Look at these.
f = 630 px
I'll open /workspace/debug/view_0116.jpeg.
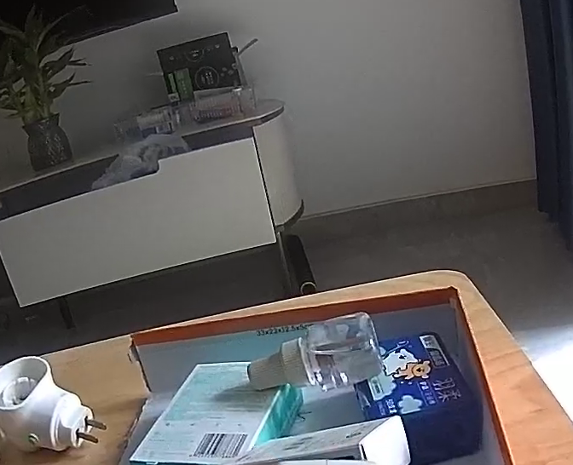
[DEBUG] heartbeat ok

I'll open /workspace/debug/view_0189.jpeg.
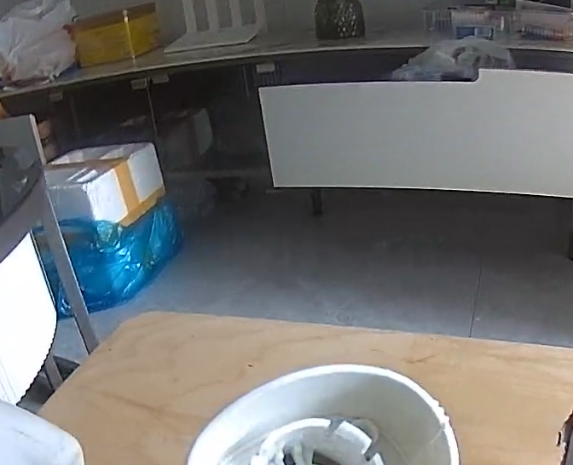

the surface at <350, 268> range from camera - 1.24 metres
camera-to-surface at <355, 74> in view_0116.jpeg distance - 1.59 metres
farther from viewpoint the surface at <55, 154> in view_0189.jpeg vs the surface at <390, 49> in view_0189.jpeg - the surface at <55, 154> in view_0189.jpeg
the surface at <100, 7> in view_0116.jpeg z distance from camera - 1.45 metres
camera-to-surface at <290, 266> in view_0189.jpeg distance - 1.28 metres
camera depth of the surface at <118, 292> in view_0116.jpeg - 1.68 metres
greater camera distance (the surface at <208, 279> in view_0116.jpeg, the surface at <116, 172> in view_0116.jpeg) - the surface at <208, 279> in view_0116.jpeg
